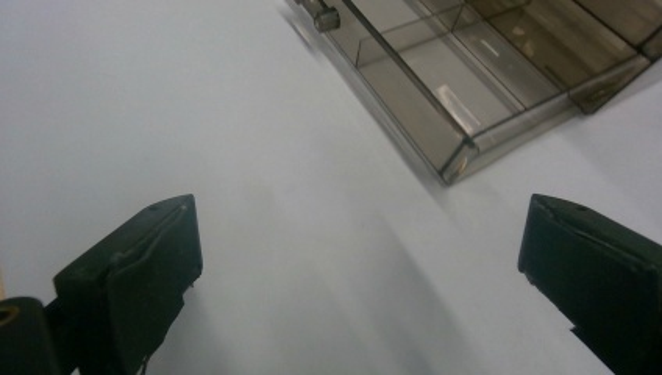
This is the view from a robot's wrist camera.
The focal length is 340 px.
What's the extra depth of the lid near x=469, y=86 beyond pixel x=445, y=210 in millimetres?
32
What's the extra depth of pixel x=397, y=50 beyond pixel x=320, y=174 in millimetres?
36
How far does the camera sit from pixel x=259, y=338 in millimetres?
124
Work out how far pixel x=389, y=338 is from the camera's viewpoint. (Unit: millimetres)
128
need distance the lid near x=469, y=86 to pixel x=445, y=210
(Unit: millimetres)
76
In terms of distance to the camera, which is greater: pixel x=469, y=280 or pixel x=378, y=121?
pixel x=378, y=121
